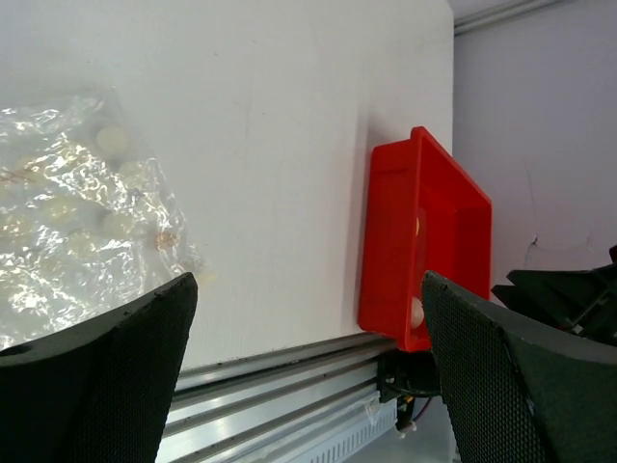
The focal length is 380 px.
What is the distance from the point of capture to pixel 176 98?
29.1 cm

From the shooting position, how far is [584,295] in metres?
0.396

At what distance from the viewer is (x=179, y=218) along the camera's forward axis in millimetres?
294

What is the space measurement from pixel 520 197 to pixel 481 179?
0.094m

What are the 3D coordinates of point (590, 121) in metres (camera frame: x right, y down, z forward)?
(0.576, -0.234, 0.770)

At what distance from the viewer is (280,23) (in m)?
0.386

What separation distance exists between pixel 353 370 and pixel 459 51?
0.844m

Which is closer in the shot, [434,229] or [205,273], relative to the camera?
[205,273]

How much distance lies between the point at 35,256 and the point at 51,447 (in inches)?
7.48

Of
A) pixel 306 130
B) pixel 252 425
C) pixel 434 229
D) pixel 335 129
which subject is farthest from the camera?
pixel 434 229

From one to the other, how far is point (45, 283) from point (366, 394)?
16.97 inches

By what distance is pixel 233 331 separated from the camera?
1.111 ft

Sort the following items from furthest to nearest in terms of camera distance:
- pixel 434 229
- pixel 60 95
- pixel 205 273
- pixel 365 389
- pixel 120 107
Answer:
pixel 434 229, pixel 365 389, pixel 205 273, pixel 120 107, pixel 60 95

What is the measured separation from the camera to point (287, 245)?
39.5cm

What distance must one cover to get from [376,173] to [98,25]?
1.214 feet

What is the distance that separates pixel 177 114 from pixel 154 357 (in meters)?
0.231

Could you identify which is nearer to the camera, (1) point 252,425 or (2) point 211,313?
(2) point 211,313

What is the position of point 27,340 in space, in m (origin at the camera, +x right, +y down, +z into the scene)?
(-0.167, 0.062, 0.219)

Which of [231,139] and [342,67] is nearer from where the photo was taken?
[231,139]

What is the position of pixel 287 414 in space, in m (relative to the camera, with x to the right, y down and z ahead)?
(-0.025, 0.189, 0.395)

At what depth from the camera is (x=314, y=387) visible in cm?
43.1

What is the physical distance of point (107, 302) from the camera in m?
0.253

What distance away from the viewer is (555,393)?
69mm
